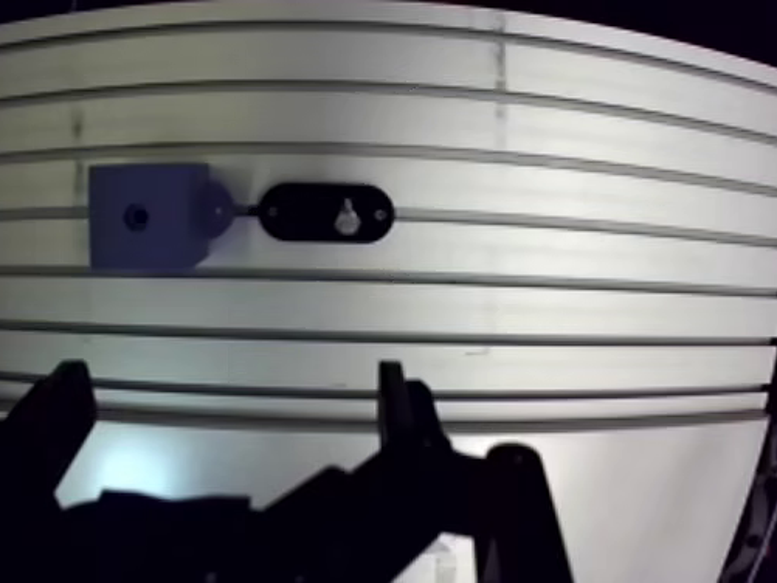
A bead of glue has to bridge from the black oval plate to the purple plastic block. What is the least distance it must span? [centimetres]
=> 2.1
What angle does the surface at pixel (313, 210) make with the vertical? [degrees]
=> 84
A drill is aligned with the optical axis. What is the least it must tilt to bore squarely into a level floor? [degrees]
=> 12
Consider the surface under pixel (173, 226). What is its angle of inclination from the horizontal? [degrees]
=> 1
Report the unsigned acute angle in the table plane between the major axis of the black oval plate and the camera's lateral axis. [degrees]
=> 4
